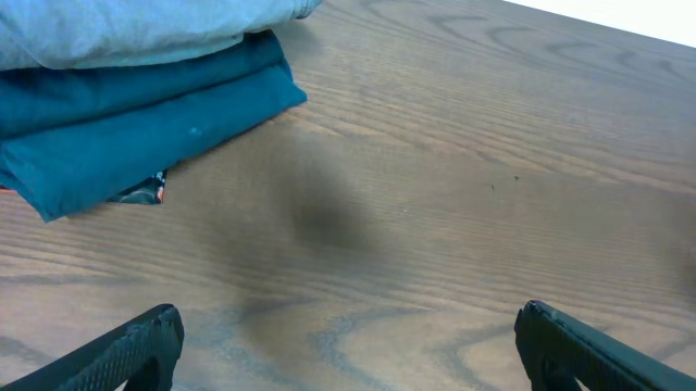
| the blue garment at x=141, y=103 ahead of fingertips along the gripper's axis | 20.7 centimetres |
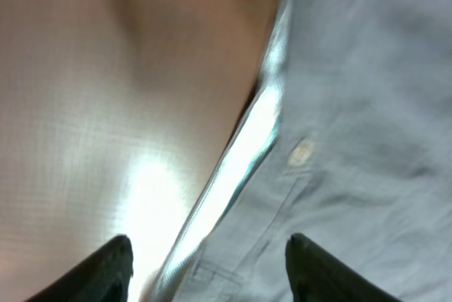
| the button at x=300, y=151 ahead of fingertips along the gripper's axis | 11.6 centimetres |
